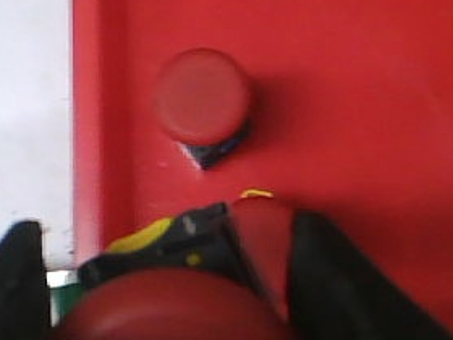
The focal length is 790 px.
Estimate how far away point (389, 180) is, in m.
0.361
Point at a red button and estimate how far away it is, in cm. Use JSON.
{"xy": [204, 93], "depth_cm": 30.1}
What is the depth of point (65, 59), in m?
0.391
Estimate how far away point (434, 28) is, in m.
0.380
